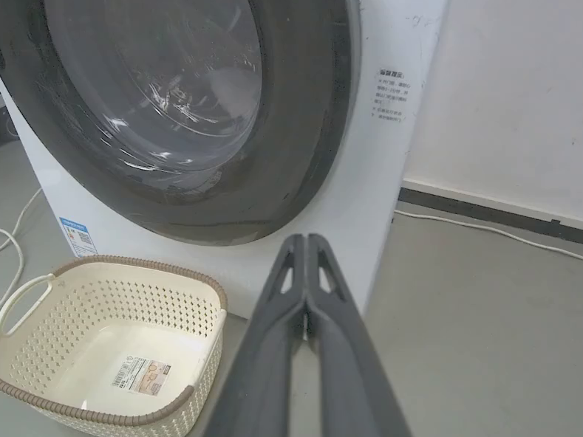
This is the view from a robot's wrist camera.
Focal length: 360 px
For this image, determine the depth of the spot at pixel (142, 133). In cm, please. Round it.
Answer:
53
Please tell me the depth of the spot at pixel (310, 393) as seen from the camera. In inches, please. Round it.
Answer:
22
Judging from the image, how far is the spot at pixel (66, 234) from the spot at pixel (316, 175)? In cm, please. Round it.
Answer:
60
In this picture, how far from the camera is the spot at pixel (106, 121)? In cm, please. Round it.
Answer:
51
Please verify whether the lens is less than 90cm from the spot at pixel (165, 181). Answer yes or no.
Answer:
yes
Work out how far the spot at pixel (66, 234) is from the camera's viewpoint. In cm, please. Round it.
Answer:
72
